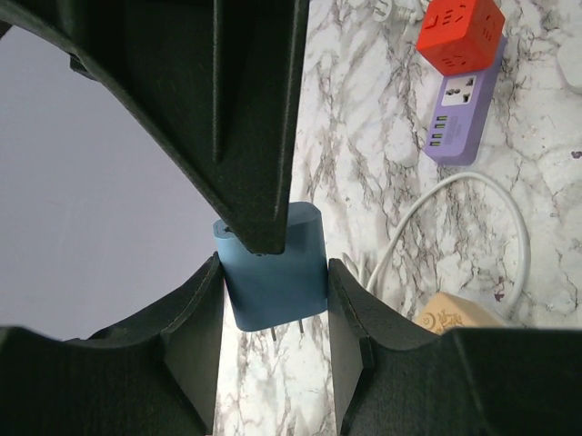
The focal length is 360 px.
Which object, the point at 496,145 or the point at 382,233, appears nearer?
the point at 496,145

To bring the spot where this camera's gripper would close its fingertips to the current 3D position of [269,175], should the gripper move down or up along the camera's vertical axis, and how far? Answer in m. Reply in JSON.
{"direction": "up", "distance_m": 0.033}

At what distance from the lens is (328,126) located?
0.61 meters

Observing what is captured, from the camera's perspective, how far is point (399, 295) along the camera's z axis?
43.4 cm

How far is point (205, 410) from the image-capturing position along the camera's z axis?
0.11 metres

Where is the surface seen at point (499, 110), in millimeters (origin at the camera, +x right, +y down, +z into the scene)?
(231, -126, 396)

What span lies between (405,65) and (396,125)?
9.4 centimetres

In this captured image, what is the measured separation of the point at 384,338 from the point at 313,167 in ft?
1.81

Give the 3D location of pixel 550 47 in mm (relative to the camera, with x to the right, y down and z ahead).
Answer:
(270, -184, 371)

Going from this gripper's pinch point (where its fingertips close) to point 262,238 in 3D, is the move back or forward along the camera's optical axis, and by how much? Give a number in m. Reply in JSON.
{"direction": "back", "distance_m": 0.032}

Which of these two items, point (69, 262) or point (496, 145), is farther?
point (69, 262)

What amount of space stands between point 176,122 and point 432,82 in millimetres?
455

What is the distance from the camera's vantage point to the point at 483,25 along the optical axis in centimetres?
35.8

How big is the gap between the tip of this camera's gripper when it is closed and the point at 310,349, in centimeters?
40.7

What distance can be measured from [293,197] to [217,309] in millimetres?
512

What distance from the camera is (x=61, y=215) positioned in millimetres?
539

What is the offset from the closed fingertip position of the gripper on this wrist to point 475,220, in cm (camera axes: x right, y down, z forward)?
(20.5, -2.1, 23.9)

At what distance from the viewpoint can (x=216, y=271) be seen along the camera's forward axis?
127 millimetres

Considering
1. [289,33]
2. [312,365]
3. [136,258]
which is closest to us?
[289,33]

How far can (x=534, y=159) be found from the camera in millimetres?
358

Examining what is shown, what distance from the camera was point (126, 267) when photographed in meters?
0.60

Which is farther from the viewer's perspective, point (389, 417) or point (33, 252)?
point (33, 252)

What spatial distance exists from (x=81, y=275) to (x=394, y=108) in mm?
537

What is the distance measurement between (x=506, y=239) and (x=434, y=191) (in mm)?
100

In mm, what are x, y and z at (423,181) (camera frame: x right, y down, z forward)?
(162, -52, 446)

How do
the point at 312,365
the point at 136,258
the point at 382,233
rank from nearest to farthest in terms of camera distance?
the point at 382,233 < the point at 312,365 < the point at 136,258

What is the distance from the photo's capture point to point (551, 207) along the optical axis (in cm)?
33.7
